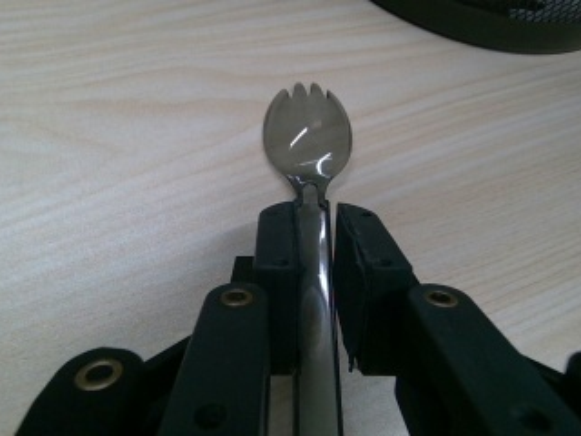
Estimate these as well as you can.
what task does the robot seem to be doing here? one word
Grasping
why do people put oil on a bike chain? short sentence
Oil cuts friction and wear and helps keep the chain from rusting.
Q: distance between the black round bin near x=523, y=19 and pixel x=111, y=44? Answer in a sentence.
I'd say 167 mm.
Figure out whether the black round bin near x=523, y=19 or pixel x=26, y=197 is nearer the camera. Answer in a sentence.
Pixel x=26, y=197 is closer to the camera.
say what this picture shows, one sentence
Two black gripper fingers are on either side of the handle of a shiny grey spork over a pale wood-grain surface, with part of a dark round mesh object at the top right.
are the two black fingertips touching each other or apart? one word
Apart
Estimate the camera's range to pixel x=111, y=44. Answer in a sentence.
The depth is 148 mm.
